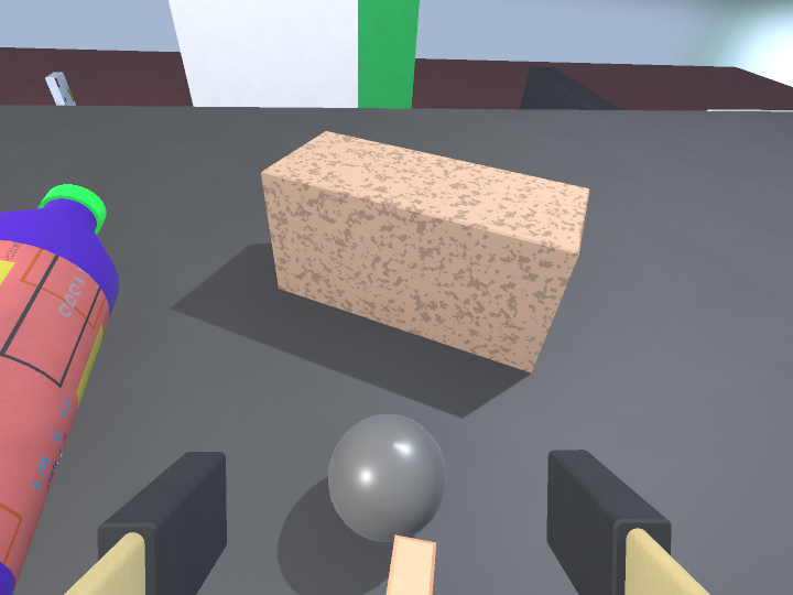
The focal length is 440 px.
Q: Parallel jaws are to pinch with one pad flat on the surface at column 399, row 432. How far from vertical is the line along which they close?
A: Around 16°
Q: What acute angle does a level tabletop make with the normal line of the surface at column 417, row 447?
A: Around 64°
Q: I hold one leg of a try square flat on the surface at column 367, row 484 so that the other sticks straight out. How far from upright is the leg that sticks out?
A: Around 39°
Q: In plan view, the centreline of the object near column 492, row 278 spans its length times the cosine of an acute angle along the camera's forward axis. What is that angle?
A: Around 70°
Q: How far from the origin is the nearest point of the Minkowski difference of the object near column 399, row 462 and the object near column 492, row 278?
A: Around 0.07 m
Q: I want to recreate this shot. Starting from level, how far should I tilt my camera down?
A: Around 41°
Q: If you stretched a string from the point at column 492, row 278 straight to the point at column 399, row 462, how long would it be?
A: Around 0.10 m
